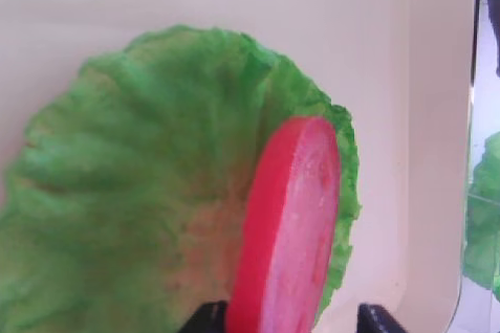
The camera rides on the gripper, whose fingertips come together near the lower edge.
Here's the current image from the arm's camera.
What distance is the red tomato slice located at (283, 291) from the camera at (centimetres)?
Roughly 10.8 cm.
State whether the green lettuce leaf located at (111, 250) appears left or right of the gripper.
Left.
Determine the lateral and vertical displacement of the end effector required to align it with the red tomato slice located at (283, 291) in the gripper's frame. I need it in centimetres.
Left 0.3 cm, up 1.4 cm.
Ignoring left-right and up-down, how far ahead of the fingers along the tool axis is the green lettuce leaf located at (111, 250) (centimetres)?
Roughly 2.2 cm.
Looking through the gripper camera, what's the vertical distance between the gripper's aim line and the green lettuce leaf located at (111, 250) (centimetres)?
Up 0.9 cm.
